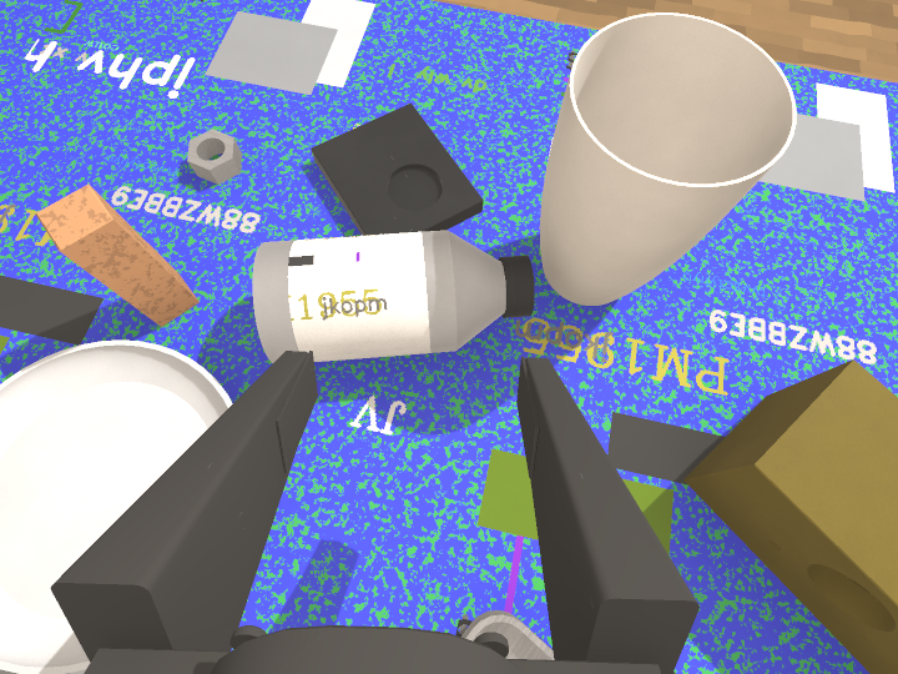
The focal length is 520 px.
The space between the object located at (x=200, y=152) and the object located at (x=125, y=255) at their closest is 6 cm.
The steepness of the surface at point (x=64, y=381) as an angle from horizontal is 28°.
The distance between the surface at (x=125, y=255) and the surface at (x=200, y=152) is 11 cm.
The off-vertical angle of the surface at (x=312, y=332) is 37°.
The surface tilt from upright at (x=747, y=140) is 1°.
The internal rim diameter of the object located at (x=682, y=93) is 8 cm.
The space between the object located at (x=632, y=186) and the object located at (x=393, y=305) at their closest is 1 cm.
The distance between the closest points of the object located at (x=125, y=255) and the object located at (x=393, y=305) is 5 cm.
